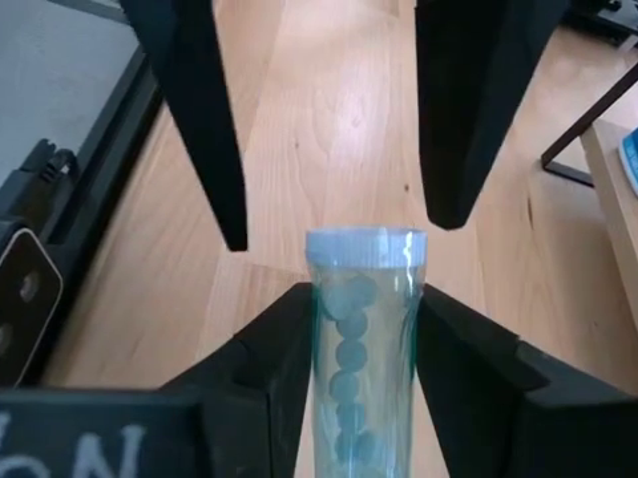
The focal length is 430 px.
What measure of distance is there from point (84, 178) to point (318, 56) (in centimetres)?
18.4

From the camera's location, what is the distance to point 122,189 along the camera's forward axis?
20.8cm

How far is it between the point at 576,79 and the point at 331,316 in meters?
0.417

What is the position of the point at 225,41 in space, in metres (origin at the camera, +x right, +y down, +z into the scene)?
(-0.063, -0.132, 0.288)

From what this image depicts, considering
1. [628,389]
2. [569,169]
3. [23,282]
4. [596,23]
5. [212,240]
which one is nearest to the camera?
[23,282]

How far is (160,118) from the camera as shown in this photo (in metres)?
0.237

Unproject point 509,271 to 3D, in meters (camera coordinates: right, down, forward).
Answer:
(0.109, 0.019, 0.247)

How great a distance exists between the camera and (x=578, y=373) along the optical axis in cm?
6.5

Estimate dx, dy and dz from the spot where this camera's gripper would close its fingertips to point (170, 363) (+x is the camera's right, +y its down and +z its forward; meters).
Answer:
(-0.069, 0.030, 0.062)

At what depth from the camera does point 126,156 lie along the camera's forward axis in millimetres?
213

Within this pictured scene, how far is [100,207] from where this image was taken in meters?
0.194

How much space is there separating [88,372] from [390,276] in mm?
132

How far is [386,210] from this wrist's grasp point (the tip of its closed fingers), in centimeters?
14.4

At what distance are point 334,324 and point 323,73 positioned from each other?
0.807 feet

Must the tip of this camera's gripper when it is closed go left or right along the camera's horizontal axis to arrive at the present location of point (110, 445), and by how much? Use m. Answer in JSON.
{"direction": "left", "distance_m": 0.028}

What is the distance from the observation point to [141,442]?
3.6 cm

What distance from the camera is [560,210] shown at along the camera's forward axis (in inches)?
11.42

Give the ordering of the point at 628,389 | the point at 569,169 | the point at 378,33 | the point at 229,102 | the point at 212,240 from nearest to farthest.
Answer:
the point at 229,102 → the point at 212,240 → the point at 628,389 → the point at 569,169 → the point at 378,33

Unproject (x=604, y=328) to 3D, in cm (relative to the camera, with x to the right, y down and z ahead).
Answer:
(16.2, 5.1, 24.5)

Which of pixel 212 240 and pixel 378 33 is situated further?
pixel 378 33

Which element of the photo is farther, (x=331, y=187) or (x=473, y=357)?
(x=331, y=187)

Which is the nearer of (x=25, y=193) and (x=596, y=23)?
(x=25, y=193)

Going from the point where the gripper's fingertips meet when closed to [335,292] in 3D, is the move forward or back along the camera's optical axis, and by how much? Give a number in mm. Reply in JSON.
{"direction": "back", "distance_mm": 20}

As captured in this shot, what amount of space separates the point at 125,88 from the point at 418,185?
17.5cm

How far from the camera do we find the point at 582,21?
1.417 feet

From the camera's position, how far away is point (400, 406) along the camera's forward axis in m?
0.091

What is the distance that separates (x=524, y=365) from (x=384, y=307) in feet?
0.092
